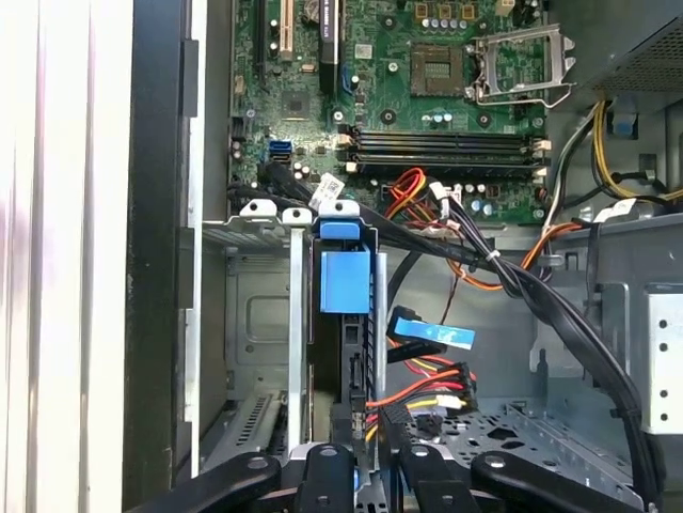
1. Could you estimate how much farther the surface at (539,315) is from the camera than the surface at (196,216)? In centimeters, please. Leave out the unit.
8.6
2. camera to the bright blue carrier @ (344,280) distance pls
In centimeters, please. Leave out the unit.
18.1
3. Range to the surface at (21,441)? In centimeters, please. Leave out the unit.
32.6
